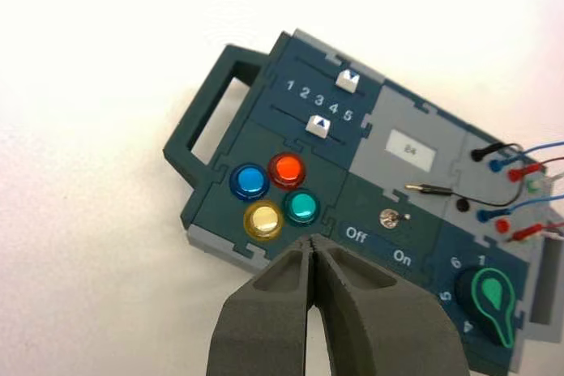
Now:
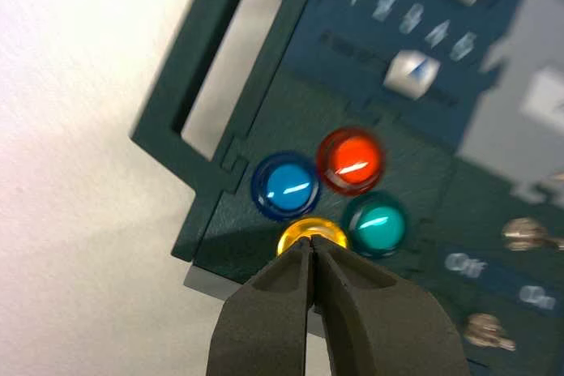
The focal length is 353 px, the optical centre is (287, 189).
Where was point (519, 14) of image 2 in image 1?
[378, 101]
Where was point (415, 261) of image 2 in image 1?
[325, 230]
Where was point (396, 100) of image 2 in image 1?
[312, 140]
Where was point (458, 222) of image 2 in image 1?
[350, 209]
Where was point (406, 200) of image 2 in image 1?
[319, 194]
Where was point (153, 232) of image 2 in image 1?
[155, 231]
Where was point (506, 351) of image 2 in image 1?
hidden
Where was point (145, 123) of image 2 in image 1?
[171, 143]
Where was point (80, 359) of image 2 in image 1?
[89, 324]
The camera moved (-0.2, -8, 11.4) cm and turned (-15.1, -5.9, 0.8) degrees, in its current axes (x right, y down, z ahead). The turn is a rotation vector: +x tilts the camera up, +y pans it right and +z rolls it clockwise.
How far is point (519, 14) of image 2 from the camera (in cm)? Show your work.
Match in image 1: (378, 101)
Lens distortion: small
Corrected for the turn = (378, 101) rotated by (15.1, 5.9, -0.8) degrees = (429, -15)
Shift in x = 429 − 519 = -90 px
Pixels from centre = 429 − 287 = 142 px
Depth = (focal length × move right − pixels from centre × move ahead) ÷ shift = (353 × (-0.2) − 142 × 11.4) ÷ (-90) = (-70.6 − 1618.8) ÷ (-90) = -1689.4 ÷ (-90) = 18.8 cm
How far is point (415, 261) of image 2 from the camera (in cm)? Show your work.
Match in image 1: (325, 230)
Lens distortion: small
Corrected for the turn = (325, 230) rotated by (15.1, 5.9, -0.8) degrees = (363, 135)
Shift in y = 135 − 261 = -126 px
Pixels from centre = 135 − 189 = -54 px
Depth = (focal length × move down − pixels from centre × move ahead) ÷ shift = (353 × (-8) − (-54) × 11.4) ÷ (-126) = (-2824 − (-615.6)) ÷ (-126) = -2208.4 ÷ (-126) = 17.5 cm
